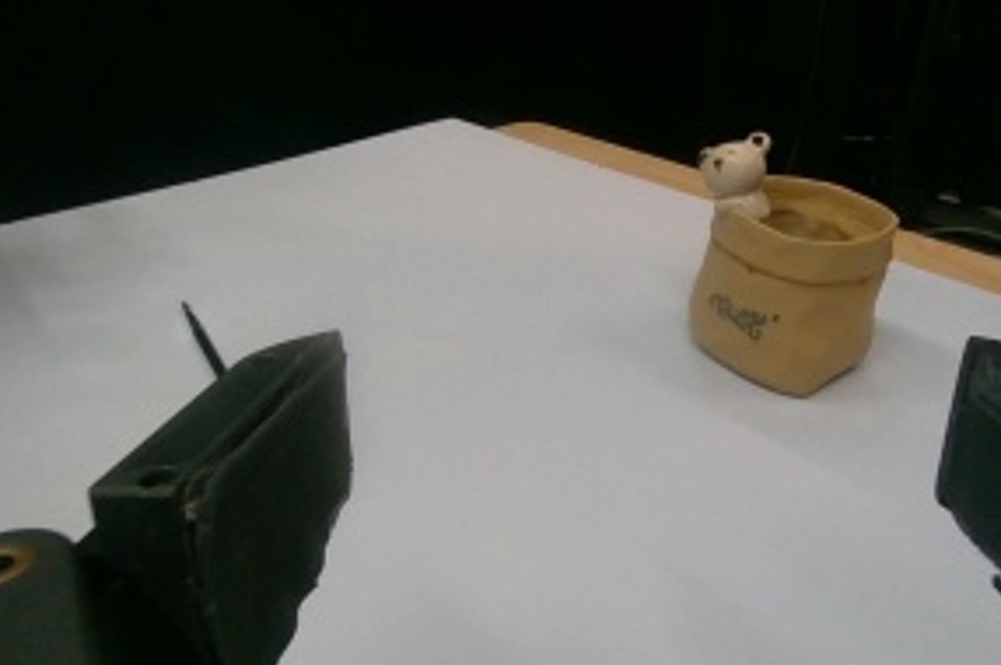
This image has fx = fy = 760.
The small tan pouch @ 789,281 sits 31.7 centimetres from the camera.
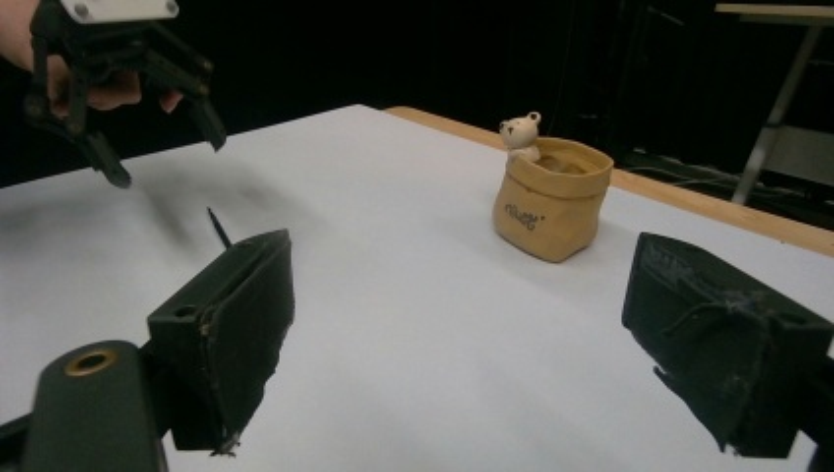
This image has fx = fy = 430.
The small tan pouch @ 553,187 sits 30.7 centimetres from the camera.
